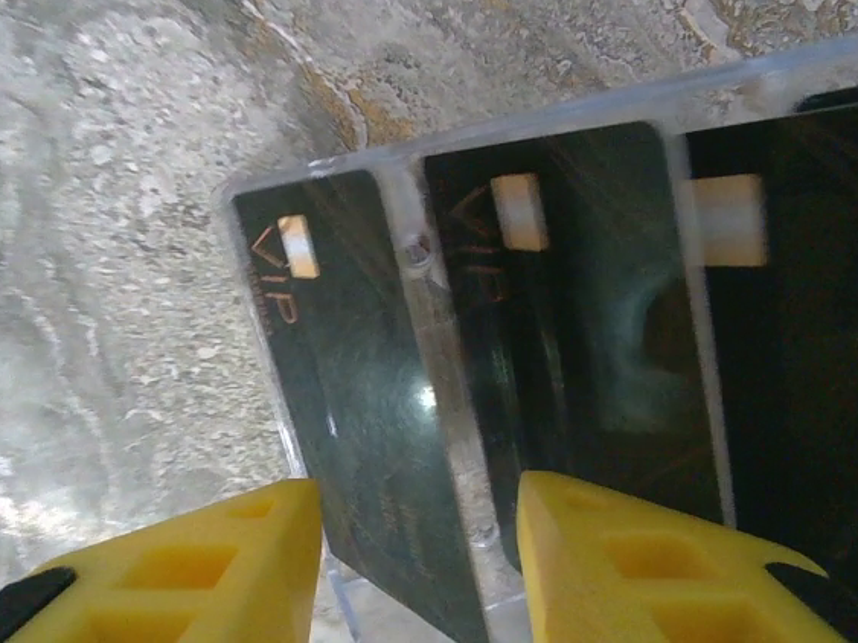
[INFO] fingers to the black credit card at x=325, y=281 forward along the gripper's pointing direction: 1.0 inches.
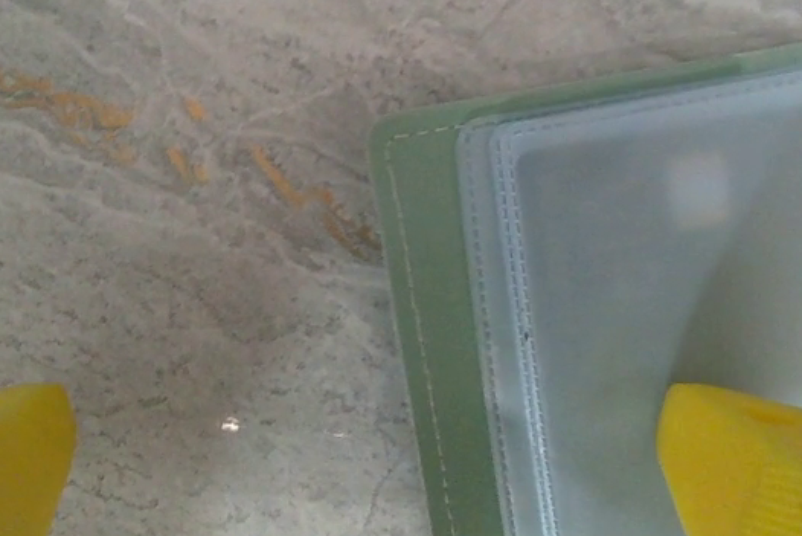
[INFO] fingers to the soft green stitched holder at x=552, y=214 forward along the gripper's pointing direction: 0.6 inches.
